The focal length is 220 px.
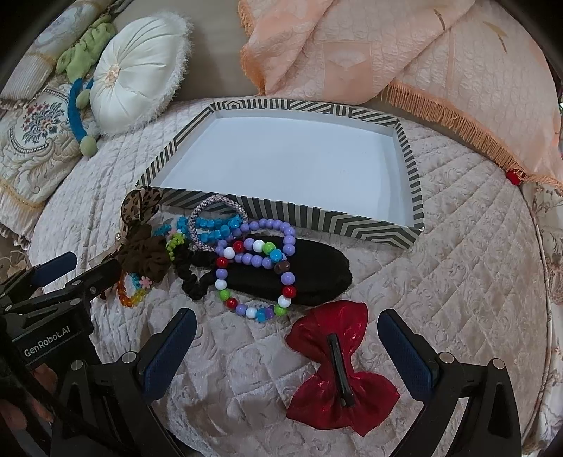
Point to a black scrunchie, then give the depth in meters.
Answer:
[192,278], 0.180 meters

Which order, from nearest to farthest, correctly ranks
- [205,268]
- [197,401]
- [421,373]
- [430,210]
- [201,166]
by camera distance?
[421,373], [197,401], [205,268], [430,210], [201,166]

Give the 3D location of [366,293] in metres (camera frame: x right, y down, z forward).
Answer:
(0.072, 0.038, 0.177)

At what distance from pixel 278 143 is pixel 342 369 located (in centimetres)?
28.5

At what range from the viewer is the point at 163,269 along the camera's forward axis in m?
0.176

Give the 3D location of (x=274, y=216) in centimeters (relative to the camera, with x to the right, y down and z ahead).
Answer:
(-0.8, -3.2, 20.6)

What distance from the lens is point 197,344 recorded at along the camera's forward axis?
16.1 cm

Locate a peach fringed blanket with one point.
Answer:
(405,53)

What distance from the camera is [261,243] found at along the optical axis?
6.36 inches

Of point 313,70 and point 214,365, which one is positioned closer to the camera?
point 214,365

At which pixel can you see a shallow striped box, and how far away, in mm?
[331, 220], 188 mm

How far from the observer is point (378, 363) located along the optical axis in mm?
145

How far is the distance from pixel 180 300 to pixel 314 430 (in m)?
0.162

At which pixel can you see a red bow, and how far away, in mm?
(338, 366), 127 mm

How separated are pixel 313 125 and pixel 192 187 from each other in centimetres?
21.2

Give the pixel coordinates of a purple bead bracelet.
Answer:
(267,263)

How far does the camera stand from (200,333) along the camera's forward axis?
0.545 feet

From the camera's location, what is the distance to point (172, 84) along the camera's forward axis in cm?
33.4

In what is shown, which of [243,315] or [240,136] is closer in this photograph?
[243,315]

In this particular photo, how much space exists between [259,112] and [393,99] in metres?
0.260

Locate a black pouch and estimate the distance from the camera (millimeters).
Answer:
(310,278), 149 millimeters

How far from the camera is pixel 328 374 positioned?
0.128m

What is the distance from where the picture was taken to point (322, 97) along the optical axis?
351mm
